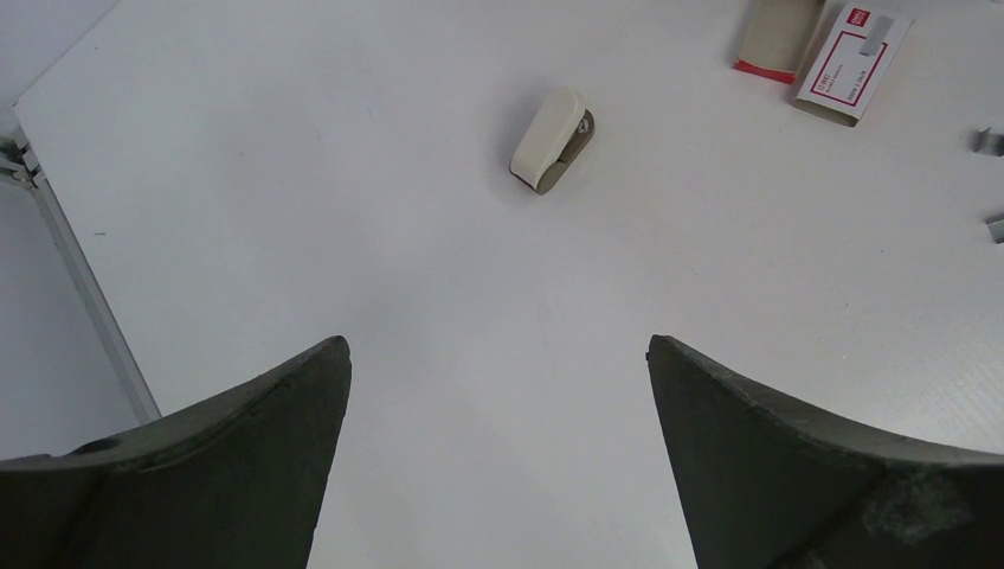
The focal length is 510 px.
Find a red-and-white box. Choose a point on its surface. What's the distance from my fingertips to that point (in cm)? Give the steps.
Where the fingertips would meet: pixel (498, 348), depth ≈ 14.9 cm
Red-and-white box: pixel (866, 36), depth ≈ 30.4 cm
Ahead = object depth - fingertip depth = 30.4 - 14.9 = 15.5 cm
Right of the fingertips ≈ 21.8 cm
Down from the fingertips ≈ -16.9 cm
Straight-line distance = √(ahead² + right² + down²) = √(15.5² + 21.8² + (-16.9)²) = 31.6 cm
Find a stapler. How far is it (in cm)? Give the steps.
Pixel: (562, 125)
Edge pixels: (521, 179), (583, 99)
Size in pixels = √((583 - 521)² + (179 - 99)²) = 101 px
True size ≈ 6.2 cm
Distance = focal length × true size / size in pixels = 510 × 6.2 / 101 = 31.3 cm
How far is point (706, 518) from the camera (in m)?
0.109
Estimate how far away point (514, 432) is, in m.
0.341
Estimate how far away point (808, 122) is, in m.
0.318
